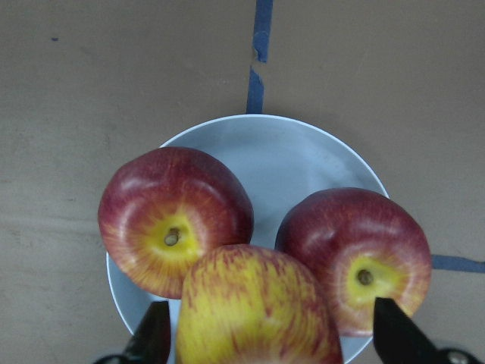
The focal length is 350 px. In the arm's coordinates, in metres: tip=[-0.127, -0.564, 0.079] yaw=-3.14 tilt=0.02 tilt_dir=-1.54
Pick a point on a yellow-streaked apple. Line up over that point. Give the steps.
Yellow-streaked apple: at (258, 310)
Spot straight below the gripper: (261, 256)
Offset right in the picture ≈ -0.007 m
Offset up in the picture ≈ 0.020 m (measured in the arm's xy plane; from this camera angle, the point appears below the landing spot)
Picture right, in the arm's axes = (cos(yaw), sin(yaw)) = (cos(-3.14), sin(-3.14)) = (-1.000, -0.002)
Picture up, in the arm's axes = (-sin(yaw), cos(yaw)) = (0.002, -1.000)
Move = offset right × picture right + offset up × picture up = -0.007 × (-1.000, -0.002) + 0.020 × (0.002, -1.000) = (0.007, -0.020) m
Target = tip + move = (-0.127, -0.564) + (0.007, -0.020) = (-0.120, -0.584) m
Length of the move = √(0.007² + (-0.020)²) = 0.021 m
Already lined up (within 0.02 m)? 0.021 ≥ 0.02, so no
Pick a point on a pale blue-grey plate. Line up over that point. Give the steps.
Pale blue-grey plate: at (289, 152)
Spot straight below the gripper: (261, 256)
Offset right in the picture ≈ 0.017 m
Offset up in the picture ≈ 0.069 m
Picture right, in the arm's axes = (cos(yaw), sin(yaw)) = (cos(-3.14), sin(-3.14)) = (-1.000, -0.002)
Picture up, in the arm's axes = (-sin(yaw), cos(yaw)) = (0.002, -1.000)
Move = offset right × picture right + offset up × picture up = 0.017 × (-1.000, -0.002) + 0.069 × (0.002, -1.000) = (-0.017, -0.069) m
Target = tip + move = (-0.127, -0.564) + (-0.017, -0.069) = (-0.144, -0.633) m
Length of the move = √((-0.017)² + (-0.069)²) = 0.071 m
Already lined up (within 0.02 m)? 0.071 ≥ 0.02, so no
